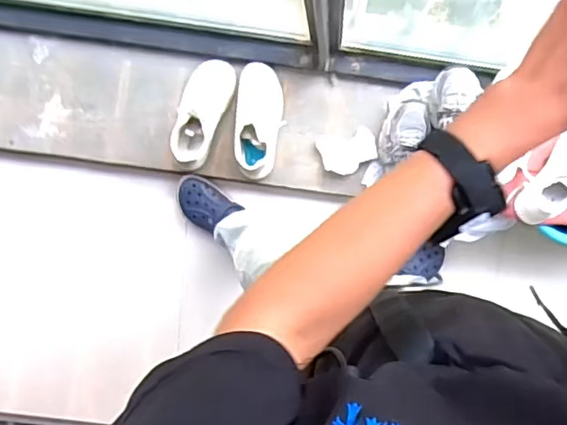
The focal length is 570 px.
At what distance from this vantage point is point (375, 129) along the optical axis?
4.499 ft

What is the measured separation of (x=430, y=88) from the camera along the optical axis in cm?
132.8

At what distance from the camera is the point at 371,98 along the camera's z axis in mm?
1366

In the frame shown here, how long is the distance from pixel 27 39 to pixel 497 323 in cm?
132.7

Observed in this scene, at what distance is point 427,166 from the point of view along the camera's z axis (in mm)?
401

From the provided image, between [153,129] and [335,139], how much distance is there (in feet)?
1.42

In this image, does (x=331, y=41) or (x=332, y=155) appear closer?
(x=331, y=41)

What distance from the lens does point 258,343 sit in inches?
13.26

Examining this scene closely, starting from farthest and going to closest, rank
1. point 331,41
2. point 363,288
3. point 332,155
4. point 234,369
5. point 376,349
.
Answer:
point 332,155 → point 331,41 → point 376,349 → point 363,288 → point 234,369

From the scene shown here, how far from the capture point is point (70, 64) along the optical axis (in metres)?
1.45

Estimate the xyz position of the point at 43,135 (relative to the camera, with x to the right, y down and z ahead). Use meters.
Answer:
(-0.558, -0.168, 1.462)

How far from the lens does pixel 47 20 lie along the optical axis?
1415mm

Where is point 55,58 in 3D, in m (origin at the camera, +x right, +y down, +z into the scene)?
(-0.516, -0.340, 1.449)

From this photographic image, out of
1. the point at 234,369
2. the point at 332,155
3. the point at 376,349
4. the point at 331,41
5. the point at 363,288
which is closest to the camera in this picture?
the point at 234,369

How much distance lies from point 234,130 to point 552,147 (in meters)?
0.71

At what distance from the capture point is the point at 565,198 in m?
1.16

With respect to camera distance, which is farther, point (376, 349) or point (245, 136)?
point (245, 136)

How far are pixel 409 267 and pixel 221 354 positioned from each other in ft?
3.66

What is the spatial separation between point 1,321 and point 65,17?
80.6 cm

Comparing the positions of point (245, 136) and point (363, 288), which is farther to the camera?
point (245, 136)

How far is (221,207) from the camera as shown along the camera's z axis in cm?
142.2

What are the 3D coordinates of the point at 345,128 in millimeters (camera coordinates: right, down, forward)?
(156, -191, 1383)

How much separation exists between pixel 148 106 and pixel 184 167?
19.2 cm
